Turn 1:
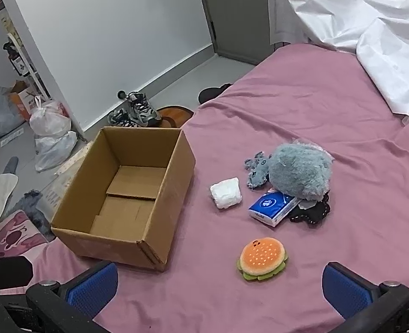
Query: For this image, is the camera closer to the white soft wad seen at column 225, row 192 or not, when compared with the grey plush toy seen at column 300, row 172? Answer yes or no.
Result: No
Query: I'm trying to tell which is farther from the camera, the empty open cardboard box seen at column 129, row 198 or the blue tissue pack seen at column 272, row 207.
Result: The empty open cardboard box
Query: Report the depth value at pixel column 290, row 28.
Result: Approx. 88.5 cm
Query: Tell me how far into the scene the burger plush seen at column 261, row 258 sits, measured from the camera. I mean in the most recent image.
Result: Approx. 36.3 cm
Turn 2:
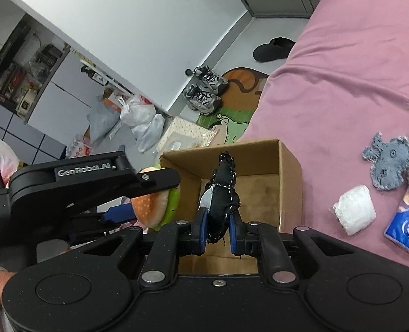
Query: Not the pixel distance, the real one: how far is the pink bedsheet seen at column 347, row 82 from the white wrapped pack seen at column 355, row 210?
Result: Approx. 17.8 cm
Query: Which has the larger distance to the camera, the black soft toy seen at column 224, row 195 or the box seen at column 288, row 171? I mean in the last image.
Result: The box
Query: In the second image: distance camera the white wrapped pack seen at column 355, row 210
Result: Approx. 18.1 cm
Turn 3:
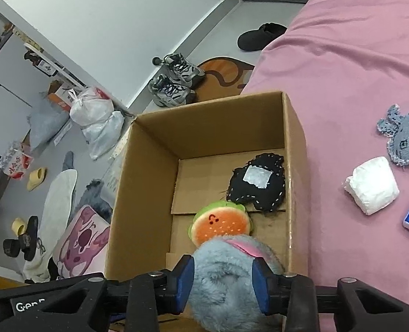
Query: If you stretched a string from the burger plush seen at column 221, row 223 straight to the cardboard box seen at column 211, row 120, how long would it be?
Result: Approx. 9.5 cm
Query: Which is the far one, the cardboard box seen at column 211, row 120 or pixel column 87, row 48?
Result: Pixel column 87, row 48
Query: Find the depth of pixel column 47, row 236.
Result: Approx. 120.9 cm
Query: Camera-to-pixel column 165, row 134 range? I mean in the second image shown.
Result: Approx. 122.0 cm
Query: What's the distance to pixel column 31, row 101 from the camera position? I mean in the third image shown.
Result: Approx. 179.4 cm
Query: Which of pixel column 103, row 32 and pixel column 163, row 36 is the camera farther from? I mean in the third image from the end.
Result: Pixel column 163, row 36
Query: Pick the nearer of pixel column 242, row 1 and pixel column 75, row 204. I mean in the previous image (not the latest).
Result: Pixel column 75, row 204
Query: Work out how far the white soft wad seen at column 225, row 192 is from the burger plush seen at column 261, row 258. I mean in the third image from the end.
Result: Approx. 12.0 cm
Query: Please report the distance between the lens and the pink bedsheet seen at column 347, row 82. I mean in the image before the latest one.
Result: Approx. 24.4 cm
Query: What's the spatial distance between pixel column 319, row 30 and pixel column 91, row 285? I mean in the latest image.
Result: Approx. 38.9 cm
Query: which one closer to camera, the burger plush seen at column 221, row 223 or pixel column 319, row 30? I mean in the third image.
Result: The burger plush seen at column 221, row 223
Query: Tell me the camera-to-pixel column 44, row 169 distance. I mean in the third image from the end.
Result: Approx. 137.9 cm
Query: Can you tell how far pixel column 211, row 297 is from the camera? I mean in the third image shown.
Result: Approx. 18.7 cm
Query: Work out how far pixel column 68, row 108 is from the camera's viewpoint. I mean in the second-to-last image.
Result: Approx. 180.9 cm
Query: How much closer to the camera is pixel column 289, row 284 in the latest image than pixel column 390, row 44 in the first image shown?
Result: 54.0 cm
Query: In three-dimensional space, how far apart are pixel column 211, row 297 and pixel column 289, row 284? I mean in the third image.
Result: Approx. 11.5 cm
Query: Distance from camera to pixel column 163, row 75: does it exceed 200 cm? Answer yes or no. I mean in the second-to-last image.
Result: No
